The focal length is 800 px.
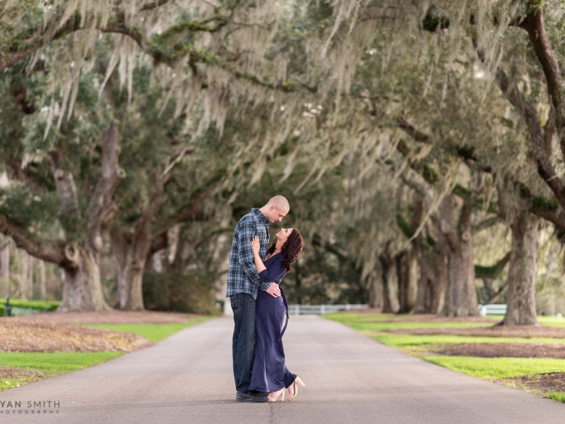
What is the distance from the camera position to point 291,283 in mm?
55543

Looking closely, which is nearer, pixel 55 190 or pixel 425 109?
pixel 425 109

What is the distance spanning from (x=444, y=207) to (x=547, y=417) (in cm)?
2218

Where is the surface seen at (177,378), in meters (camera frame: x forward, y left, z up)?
(9.33, 1.23, -1.96)

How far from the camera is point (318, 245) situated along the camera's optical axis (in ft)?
159

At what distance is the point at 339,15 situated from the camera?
478 inches

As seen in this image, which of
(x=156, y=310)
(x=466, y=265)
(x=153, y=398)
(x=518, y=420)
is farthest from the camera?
(x=156, y=310)

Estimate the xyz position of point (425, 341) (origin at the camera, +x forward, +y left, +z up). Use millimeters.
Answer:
(17382, -3109, -2814)

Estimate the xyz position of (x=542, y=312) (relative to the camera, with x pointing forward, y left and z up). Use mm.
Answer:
(42826, -13931, -5403)

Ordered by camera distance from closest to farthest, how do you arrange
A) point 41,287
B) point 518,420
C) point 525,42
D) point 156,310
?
point 518,420 < point 525,42 < point 156,310 < point 41,287

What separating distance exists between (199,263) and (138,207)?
16.5 meters

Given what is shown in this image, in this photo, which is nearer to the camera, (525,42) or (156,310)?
(525,42)

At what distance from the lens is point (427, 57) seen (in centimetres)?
1683

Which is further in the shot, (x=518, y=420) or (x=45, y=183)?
(x=45, y=183)

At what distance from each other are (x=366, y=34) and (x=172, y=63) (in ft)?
15.4

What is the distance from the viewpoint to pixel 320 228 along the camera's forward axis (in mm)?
35398

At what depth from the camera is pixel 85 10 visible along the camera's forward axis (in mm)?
13087

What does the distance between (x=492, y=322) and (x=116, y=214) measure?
14.6 metres

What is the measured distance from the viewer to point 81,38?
49.4 feet

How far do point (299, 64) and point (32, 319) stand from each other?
32.5 ft

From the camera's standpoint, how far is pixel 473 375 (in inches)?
401

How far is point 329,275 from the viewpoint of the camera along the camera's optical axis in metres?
53.3

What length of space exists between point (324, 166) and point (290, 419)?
590 inches
